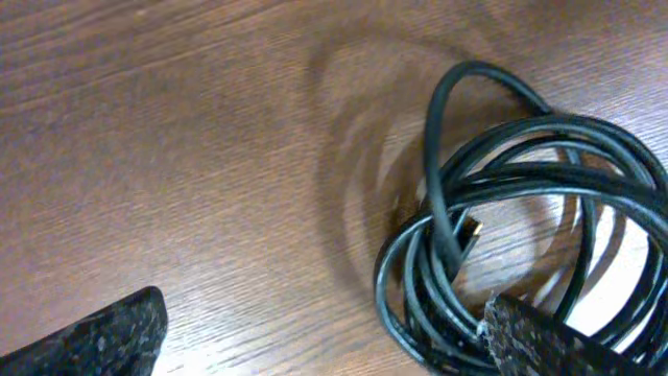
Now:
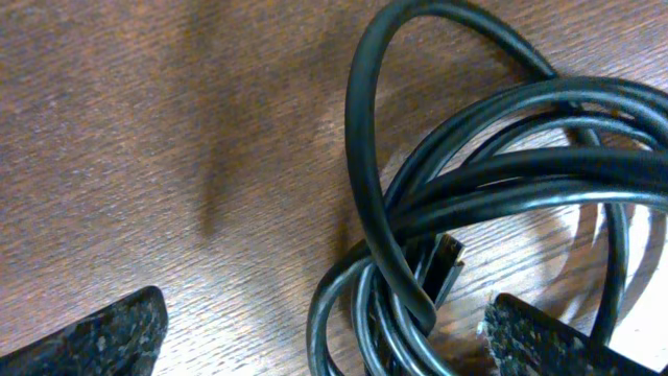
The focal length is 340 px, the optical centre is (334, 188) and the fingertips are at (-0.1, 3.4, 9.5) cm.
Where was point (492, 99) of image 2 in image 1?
[506, 126]
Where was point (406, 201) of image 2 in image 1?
[446, 189]
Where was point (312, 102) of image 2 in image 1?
[383, 120]
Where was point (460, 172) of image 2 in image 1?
[482, 173]
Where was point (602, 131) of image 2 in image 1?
[582, 151]
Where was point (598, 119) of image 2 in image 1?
[578, 143]
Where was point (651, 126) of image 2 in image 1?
[613, 151]
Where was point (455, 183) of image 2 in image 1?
[478, 180]
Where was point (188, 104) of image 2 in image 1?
[302, 117]
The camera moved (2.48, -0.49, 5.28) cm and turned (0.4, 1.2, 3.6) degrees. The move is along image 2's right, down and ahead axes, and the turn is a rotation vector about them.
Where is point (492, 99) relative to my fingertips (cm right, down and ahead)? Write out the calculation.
Same point in image 1: (506, 126)
Lens distortion: small
Without the rotation = (506, 126) rotated by (-0.4, -1.2, -3.6) degrees = (493, 119)
Parallax in y = 119 − 99 = 20 px
Pixels from centre = 119 − 188 = -69 px
Depth = (focal length × move down − pixels from centre × move ahead) ÷ parallax = (340 × (-0.49) − (-69) × 5.28) ÷ 20 = (-166.6 − (-364.32)) ÷ 20 = 197.72 ÷ 20 = 9.9 cm
Right of the camera = (x − centre x) × depth ÷ focal length = (492 − 334) × 9.9 ÷ 340 = 4.6 cm
Down from the camera = (y − centre y) × depth ÷ focal length = (99 − 188) × 9.9 ÷ 340 = -2.6 cm
From the fingertips = (right, down, depth) − fingertips = (4.6, -2.6, 9.9) − (-0.1, 3.4, 9.5) = (4.7, -6.0, 0.4) cm
Would the fingertips close on that exact spot? no
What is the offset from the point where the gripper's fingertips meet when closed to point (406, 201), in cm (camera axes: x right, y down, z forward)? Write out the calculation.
Same point in image 1: (446, 189)
Lens distortion: small
Without the rotation = (446, 189) rotated by (-0.4, -1.2, -3.6) degrees = (438, 185)
Parallax in x = 438 − 406 = 32 px
Pixels from centre = 438 − 334 = 104 px
Depth = (focal length × move right − pixels from centre × move ahead) ÷ parallax = (340 × 2.48 − 104 × 5.28) ÷ 32 = (843.2 − 549.12) ÷ 32 = 294.08 ÷ 32 = 9.2 cm
Right of the camera = (x − centre x) × depth ÷ focal length = (406 − 334) × 9.2 ÷ 340 = 1.9 cm
Down from the camera = (y − centre y) × depth ÷ focal length = (201 − 188) × 9.2 ÷ 340 = 0.4 cm
From the fingertips = (right, down, depth) − fingertips = (1.9, 0.4, 9.2) − (-0.1, 3.4, 9.5) = (2.0, -3.0, -0.3) cm
Would the fingertips close on that exact spot? no
